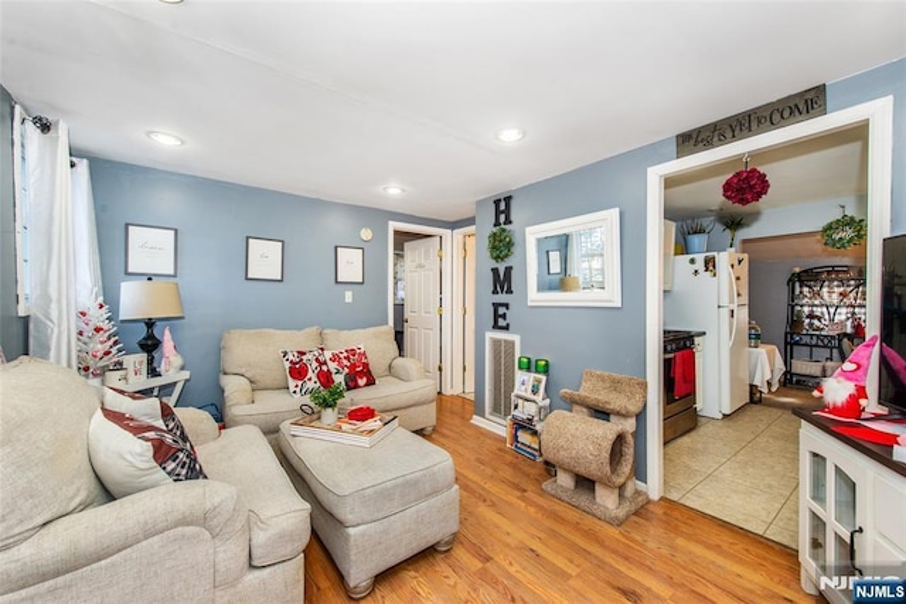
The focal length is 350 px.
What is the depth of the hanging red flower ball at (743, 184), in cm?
191.2
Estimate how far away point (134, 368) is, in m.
2.38
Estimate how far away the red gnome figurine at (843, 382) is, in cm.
139.6
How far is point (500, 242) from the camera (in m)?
3.24
